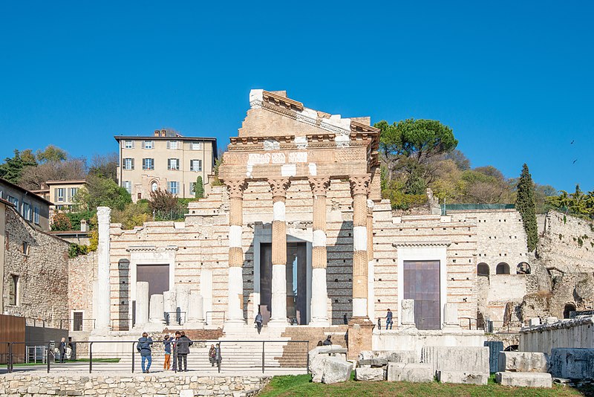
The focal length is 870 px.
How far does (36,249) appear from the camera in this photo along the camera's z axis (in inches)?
1845

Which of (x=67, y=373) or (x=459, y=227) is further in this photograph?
(x=459, y=227)

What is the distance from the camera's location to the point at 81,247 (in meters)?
51.2

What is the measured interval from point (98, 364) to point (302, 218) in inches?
643

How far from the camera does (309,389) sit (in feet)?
77.2

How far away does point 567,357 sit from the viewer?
22578 millimetres

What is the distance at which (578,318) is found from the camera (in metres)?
27.9

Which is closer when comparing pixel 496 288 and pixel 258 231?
pixel 258 231

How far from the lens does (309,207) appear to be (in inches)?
1752

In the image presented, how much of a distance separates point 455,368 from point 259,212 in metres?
21.9

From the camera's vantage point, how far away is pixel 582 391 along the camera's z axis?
21625 millimetres

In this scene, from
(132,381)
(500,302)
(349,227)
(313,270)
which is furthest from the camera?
(500,302)

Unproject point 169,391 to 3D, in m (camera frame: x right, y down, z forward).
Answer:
(-3.83, 5.79, 26.03)

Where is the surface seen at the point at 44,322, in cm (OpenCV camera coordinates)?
(-1366, 670, 4694)

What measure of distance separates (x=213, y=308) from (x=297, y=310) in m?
4.27

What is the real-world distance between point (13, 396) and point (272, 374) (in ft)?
26.2

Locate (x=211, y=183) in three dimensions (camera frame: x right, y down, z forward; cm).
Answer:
(-755, -134, 7625)

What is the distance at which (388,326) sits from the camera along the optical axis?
39.5 metres

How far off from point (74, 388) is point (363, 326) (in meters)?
11.9

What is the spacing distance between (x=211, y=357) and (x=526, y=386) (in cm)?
1212

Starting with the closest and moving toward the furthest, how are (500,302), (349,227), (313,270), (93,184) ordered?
(313,270), (349,227), (500,302), (93,184)

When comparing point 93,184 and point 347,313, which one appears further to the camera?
point 93,184

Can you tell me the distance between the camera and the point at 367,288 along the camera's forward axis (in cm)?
3800
